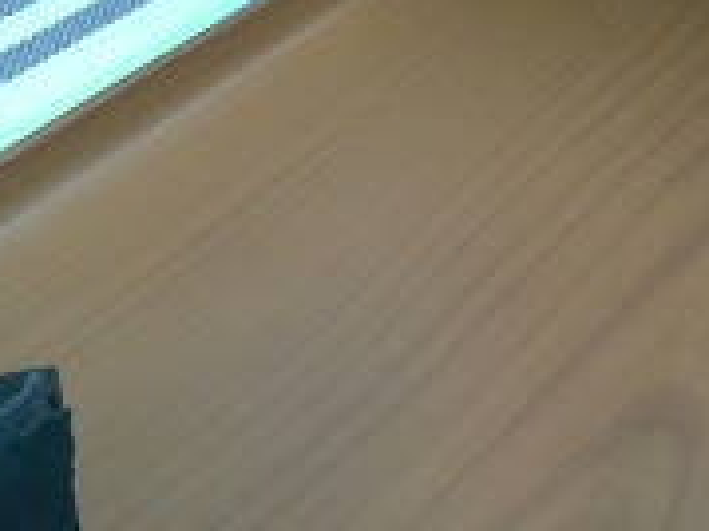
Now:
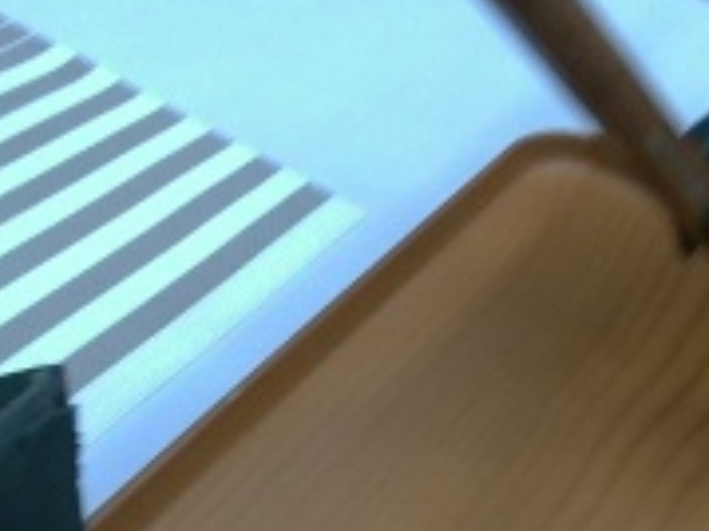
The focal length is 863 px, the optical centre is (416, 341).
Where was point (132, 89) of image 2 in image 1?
out of view
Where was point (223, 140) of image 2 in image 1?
out of view
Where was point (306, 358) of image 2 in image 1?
out of view
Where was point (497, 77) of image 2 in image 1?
out of view
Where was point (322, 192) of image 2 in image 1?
out of view
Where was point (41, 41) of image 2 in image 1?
out of view
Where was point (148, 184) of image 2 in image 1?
out of view
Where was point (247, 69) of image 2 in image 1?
out of view
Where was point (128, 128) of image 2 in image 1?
out of view
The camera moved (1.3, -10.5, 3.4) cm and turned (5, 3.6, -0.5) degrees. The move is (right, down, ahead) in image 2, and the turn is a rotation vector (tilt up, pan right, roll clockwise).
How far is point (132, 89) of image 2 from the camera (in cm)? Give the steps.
Match in image 1: out of view, so can't triangulate
Depth by eye: about 33.1 cm
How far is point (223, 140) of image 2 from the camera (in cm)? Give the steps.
Match in image 1: out of view, so can't triangulate
Depth by eye: about 31.8 cm
